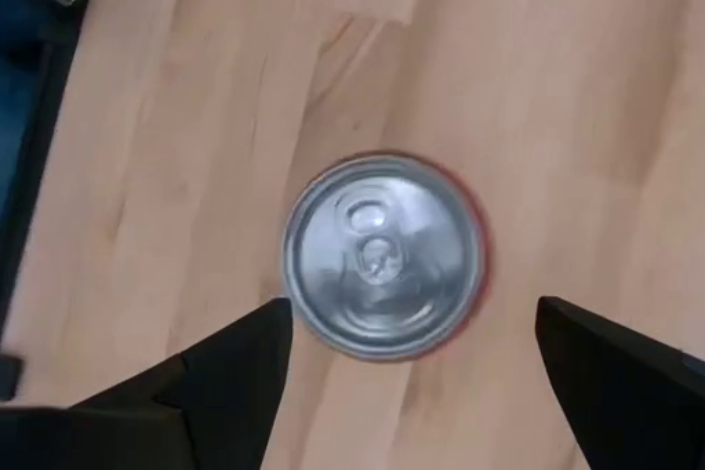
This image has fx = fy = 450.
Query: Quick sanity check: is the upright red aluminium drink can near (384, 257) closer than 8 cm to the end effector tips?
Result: no
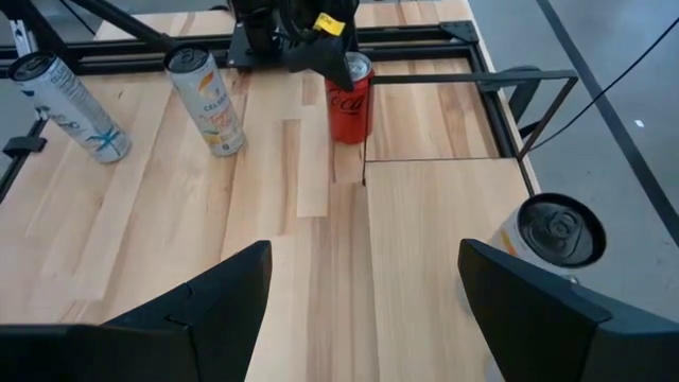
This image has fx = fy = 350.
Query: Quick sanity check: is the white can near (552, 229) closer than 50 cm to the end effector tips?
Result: yes
